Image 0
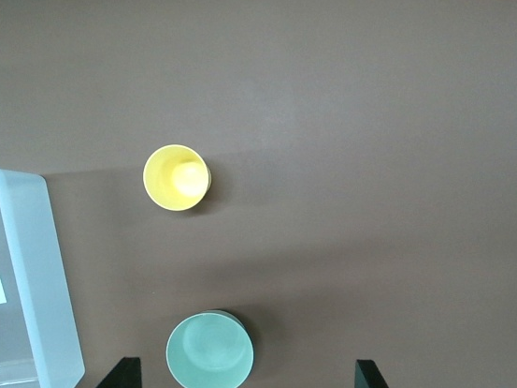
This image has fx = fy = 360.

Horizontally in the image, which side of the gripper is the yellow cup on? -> left
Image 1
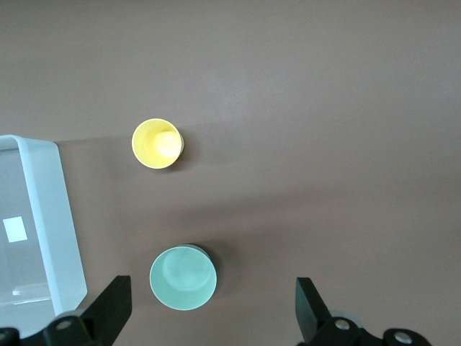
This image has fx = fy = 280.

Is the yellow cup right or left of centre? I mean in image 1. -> left
